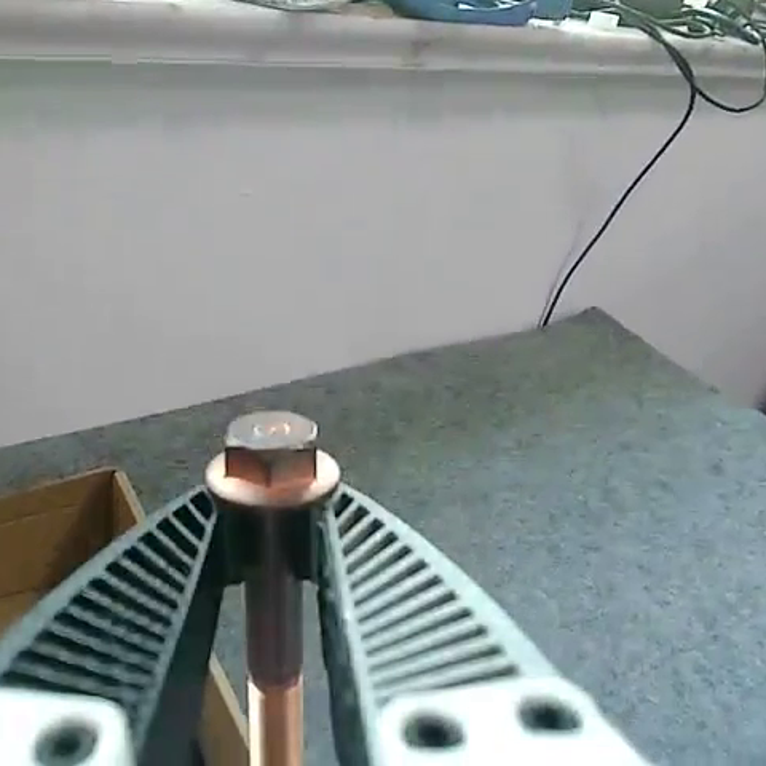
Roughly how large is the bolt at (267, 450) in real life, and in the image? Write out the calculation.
Real size ≈ 1.5 cm
Opposite edges: (224, 450), (316, 450)
Size in the image = 316 − 224 = 92 px
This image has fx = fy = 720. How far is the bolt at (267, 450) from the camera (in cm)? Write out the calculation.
Depth = focal length × real size ÷ size in the image = 720 × 1.5 ÷ 92 = 11.7 cm
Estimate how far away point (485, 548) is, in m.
0.437
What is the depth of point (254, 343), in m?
0.511
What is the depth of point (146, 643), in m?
0.088
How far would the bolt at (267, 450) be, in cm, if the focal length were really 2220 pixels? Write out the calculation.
Depth = focal length × real size ÷ size in the image = 2220 × 1.5 ÷ 92 = 36.2 cm
